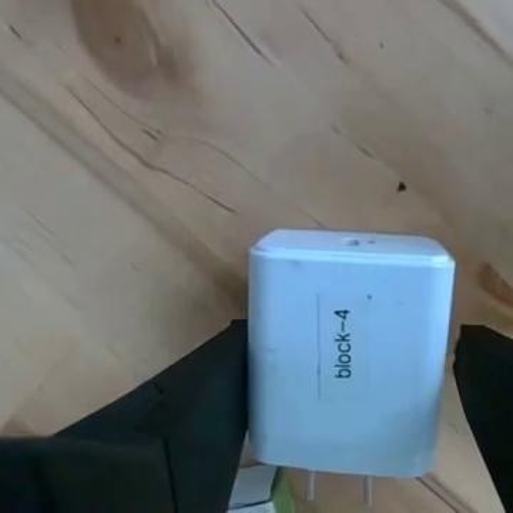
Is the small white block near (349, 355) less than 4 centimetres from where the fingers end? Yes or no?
yes
